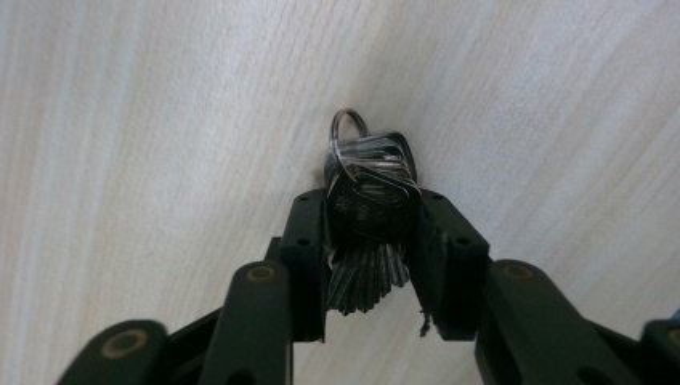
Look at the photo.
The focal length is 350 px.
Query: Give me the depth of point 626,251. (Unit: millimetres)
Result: Approximately 112 mm.
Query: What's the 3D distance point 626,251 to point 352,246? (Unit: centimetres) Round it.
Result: Approximately 9 cm.
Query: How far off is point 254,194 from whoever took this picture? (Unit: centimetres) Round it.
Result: Approximately 11 cm.
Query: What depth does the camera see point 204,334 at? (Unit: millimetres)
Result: Approximately 64 mm.
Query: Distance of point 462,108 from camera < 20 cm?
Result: Yes.
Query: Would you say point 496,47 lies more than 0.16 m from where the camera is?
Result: No.
